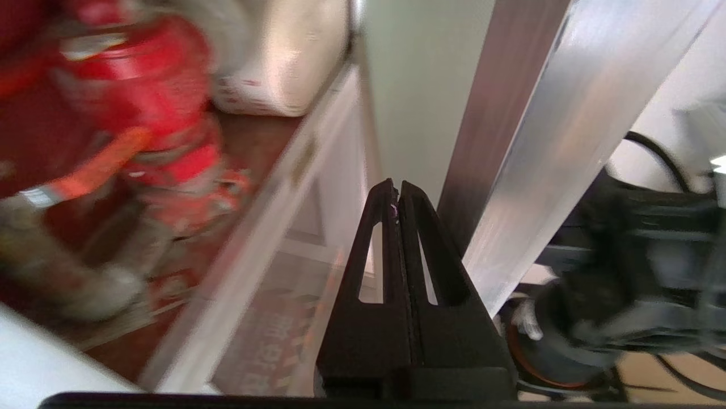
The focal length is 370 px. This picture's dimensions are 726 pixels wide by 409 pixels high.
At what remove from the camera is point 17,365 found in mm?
166

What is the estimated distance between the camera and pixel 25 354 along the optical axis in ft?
0.549

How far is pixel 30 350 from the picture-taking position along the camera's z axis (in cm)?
16.9

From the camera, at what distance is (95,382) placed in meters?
0.207

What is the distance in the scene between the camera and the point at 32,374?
0.172m
